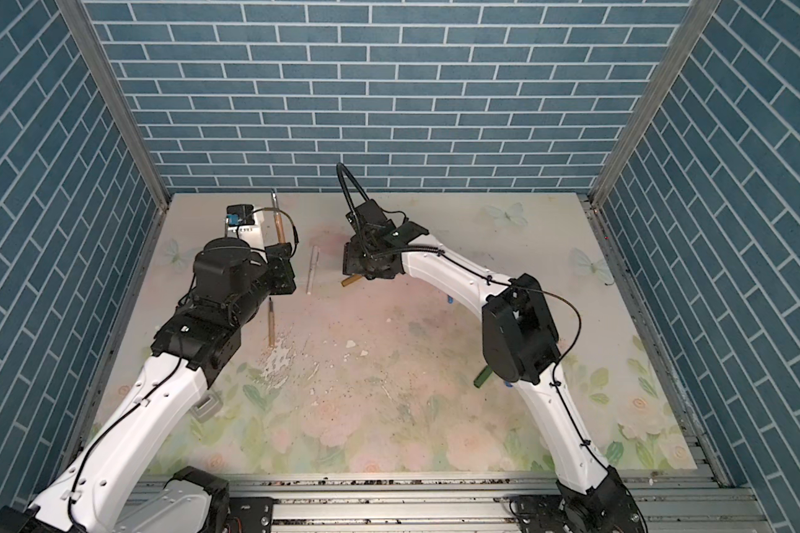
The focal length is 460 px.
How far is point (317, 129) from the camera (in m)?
1.115
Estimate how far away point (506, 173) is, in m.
1.210
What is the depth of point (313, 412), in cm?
87.1
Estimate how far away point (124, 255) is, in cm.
108.7
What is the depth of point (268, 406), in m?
0.881
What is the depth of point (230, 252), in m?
0.564
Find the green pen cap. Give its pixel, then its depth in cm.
(481, 378), 91.1 cm
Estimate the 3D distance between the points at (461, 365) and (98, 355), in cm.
77.4
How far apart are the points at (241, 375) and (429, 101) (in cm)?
72.4
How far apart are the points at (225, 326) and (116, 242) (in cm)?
61.9
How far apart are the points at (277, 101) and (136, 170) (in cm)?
41.6
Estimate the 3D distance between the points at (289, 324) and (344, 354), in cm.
14.1
